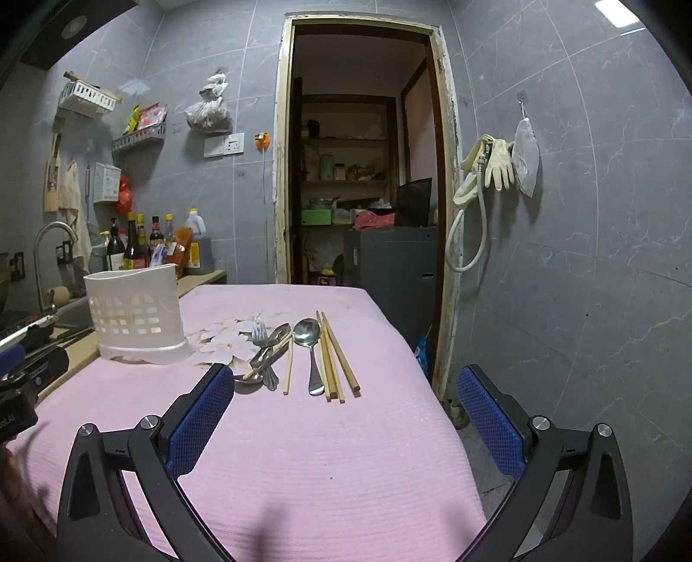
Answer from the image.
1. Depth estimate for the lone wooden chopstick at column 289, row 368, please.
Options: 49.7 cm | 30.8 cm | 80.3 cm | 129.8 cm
30.8 cm
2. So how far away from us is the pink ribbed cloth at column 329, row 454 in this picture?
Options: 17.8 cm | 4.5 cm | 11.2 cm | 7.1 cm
17.8 cm
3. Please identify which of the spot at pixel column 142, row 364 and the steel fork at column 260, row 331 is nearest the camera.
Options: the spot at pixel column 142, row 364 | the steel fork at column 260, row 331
the spot at pixel column 142, row 364
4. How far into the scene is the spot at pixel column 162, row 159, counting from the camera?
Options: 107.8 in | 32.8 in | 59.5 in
32.8 in
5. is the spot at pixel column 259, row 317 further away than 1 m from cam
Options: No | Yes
No
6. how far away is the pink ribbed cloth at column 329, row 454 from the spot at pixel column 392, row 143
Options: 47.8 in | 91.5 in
91.5 in
